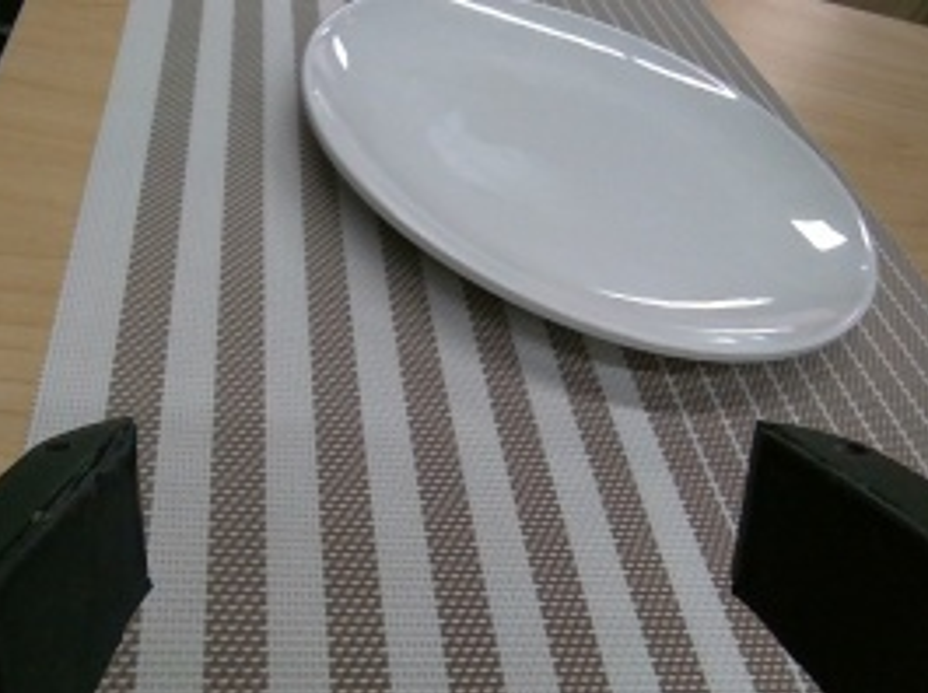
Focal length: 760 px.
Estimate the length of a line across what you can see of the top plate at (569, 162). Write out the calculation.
Real size ≈ 19.3 cm
Edges: (312, 38), (863, 313)
Size in pixels = √((863 − 312)² + (313 − 38)²) = 616 px
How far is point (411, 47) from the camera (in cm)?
29.2
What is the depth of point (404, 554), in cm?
15.7
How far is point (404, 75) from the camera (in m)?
0.279
